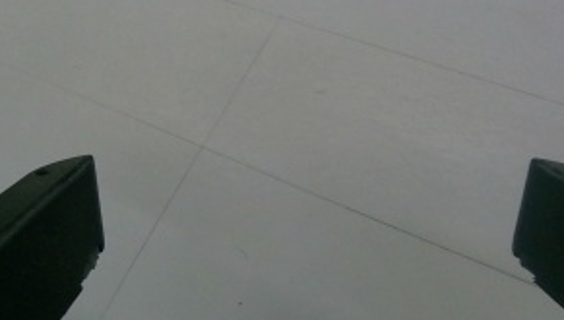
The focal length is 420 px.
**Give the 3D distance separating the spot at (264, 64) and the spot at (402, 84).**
7.4 cm

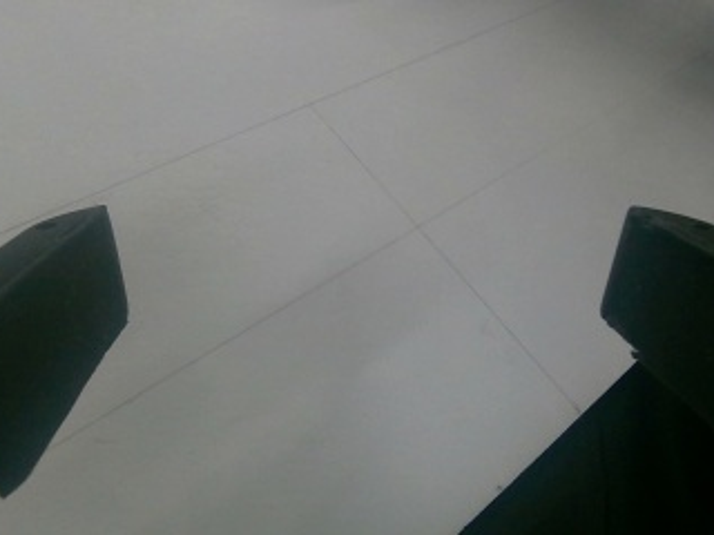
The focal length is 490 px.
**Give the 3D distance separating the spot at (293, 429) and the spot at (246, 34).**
22.6 cm

